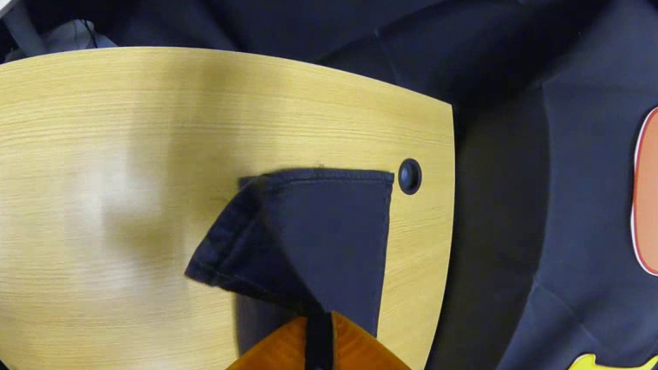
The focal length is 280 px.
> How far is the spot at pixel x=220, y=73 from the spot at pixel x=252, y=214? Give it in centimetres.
roughly 15.5 centimeters
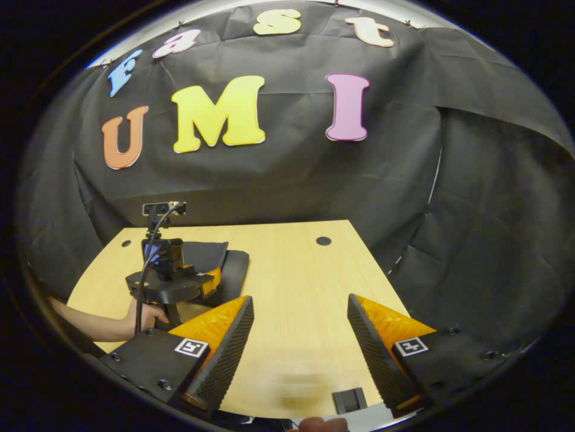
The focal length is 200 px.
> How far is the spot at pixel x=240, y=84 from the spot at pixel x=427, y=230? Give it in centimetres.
roughly 107.4 centimeters
